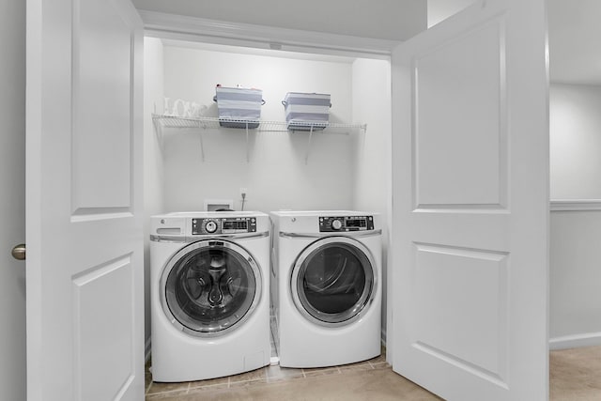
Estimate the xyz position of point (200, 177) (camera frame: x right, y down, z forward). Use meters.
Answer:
(-0.85, -0.20, 2.75)

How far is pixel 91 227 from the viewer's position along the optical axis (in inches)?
40.6

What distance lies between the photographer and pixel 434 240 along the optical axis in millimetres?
1647

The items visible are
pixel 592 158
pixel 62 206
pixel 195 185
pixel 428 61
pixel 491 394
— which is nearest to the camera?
pixel 62 206

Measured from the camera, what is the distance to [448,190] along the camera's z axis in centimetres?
158

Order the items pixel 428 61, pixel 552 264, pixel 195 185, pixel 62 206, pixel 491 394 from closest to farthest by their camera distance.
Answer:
pixel 62 206
pixel 491 394
pixel 428 61
pixel 552 264
pixel 195 185

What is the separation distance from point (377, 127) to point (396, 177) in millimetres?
770

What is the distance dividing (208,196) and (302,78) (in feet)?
4.51

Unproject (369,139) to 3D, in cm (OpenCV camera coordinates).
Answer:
(57, -50, 267)

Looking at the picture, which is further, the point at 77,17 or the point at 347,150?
the point at 347,150

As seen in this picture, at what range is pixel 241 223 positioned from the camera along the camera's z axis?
1.88 metres

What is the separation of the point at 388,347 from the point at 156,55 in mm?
2610

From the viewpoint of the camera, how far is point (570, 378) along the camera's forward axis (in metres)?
1.82

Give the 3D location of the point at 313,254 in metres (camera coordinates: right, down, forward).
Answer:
(0.08, 0.32, 1.96)

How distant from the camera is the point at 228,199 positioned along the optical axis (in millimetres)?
2805

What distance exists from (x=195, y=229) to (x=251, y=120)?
1147 millimetres

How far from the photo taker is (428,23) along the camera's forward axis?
237 centimetres

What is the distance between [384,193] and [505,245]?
3.37 ft

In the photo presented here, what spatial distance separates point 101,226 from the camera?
3.62ft

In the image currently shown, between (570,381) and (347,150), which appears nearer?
(570,381)

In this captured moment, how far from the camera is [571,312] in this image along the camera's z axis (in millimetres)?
2188

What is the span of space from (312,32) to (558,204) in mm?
1918
